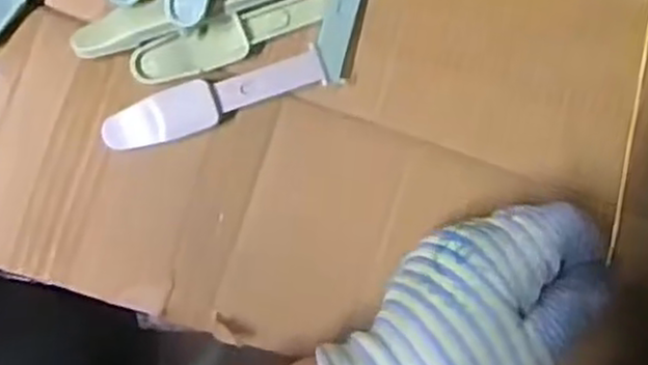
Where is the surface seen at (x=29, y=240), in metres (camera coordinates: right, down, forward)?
(-0.137, 0.027, 0.358)

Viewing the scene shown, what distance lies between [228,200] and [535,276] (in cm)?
14.6

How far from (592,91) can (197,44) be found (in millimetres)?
203

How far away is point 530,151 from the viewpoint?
0.388 meters

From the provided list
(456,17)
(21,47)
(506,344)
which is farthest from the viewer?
(456,17)

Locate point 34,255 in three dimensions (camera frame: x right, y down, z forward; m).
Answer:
(-0.135, 0.034, 0.358)

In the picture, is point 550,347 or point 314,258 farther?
point 314,258

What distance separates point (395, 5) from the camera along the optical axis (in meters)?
0.377

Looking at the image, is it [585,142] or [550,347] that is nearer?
[550,347]

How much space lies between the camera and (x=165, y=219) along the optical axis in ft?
1.191

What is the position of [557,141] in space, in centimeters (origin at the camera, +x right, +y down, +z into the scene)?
(11.9, -2.1, 39.1)

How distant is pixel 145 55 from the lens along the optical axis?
35.1 centimetres

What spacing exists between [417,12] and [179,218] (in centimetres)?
15.5

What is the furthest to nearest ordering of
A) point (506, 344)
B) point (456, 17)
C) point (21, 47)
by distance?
1. point (456, 17)
2. point (21, 47)
3. point (506, 344)

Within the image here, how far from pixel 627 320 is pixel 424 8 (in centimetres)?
19.4

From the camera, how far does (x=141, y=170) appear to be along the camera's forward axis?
35.8cm

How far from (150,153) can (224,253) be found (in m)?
0.060

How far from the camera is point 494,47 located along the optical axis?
0.387m

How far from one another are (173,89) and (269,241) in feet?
0.284

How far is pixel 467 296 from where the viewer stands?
0.307 m

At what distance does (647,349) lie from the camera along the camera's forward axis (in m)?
0.406

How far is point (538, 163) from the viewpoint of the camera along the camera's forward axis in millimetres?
388

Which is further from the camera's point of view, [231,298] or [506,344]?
[231,298]
